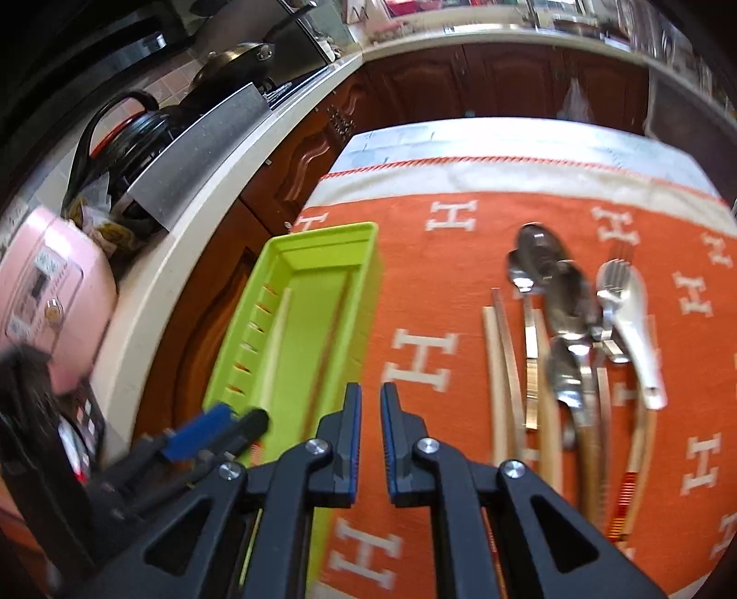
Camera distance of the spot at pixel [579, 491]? 11.6 cm
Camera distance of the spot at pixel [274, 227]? 44.9 cm
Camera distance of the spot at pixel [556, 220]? 21.3 cm
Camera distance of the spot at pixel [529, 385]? 16.1 cm
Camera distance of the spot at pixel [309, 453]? 7.5 cm
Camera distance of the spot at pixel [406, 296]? 23.4 cm
